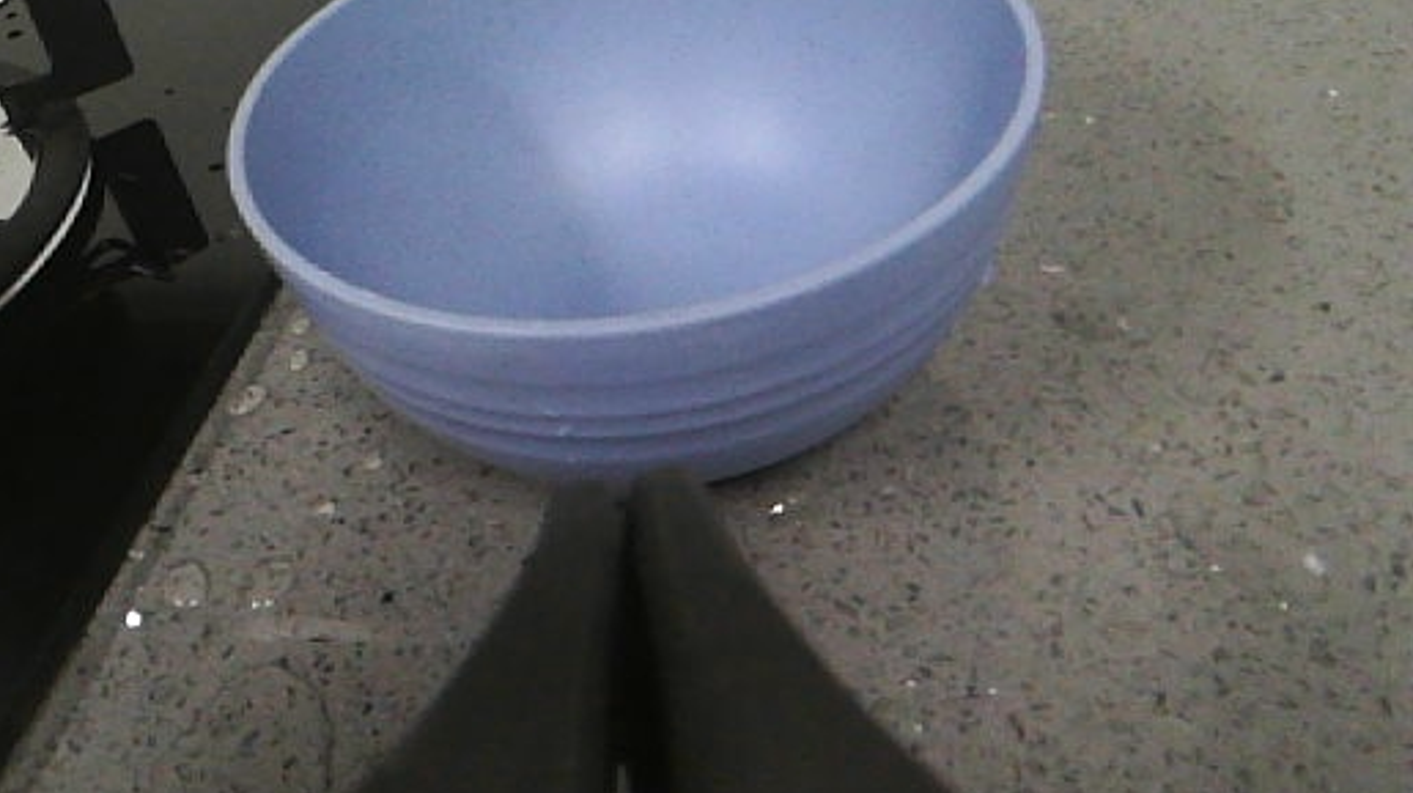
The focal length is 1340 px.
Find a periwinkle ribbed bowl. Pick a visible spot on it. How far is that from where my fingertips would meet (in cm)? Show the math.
Where the fingertips would meet: pixel (643, 575), depth ≈ 11.7 cm
Periwinkle ribbed bowl: pixel (635, 185), depth ≈ 31.9 cm
Forward = object depth - fingertip depth = 31.9 - 11.7 = 20.2 cm
Right of the fingertips ≈ -0.1 cm
Down from the fingertips ≈ -3.8 cm
Total distance = √(forward² + right² + down²) = √(20.2² + (-0.1)² + (-3.8)²) = 20.6 cm
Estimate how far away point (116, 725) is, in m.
0.237
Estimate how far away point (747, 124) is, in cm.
31.7
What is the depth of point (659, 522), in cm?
10.1
